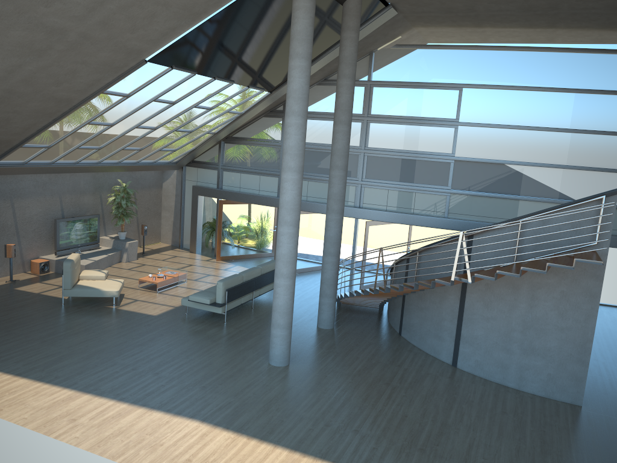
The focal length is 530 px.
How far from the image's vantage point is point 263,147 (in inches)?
647

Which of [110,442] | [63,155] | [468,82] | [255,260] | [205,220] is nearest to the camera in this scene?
[110,442]

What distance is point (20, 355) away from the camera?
9207 millimetres

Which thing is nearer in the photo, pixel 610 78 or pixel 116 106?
pixel 116 106

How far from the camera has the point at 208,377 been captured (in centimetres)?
892

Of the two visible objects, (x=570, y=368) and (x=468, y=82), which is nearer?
(x=570, y=368)

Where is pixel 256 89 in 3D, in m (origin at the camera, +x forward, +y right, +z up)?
(13.61, -1.33, 3.62)

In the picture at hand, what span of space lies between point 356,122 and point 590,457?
1011 cm

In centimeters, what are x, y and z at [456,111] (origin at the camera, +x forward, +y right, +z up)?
(1396, 387, 313)

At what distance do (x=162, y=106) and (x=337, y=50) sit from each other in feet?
14.5

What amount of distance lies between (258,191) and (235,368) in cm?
821

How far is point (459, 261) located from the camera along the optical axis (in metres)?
9.95

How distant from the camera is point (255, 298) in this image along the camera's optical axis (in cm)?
1354

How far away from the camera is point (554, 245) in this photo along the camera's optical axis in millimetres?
8782

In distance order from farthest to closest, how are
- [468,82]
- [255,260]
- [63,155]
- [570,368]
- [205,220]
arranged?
[205,220] → [255,260] → [468,82] → [63,155] → [570,368]

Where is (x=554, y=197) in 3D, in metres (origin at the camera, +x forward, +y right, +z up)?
(13.62, 6.27, 0.87)

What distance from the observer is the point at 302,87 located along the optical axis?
8.77 meters

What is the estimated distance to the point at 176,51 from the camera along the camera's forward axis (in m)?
9.91

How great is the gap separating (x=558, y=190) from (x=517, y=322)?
5766 millimetres

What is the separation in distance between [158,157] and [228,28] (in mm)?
7343

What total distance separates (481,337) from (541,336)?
3.47 ft

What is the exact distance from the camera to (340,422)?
778 cm

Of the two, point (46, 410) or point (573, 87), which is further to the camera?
point (573, 87)
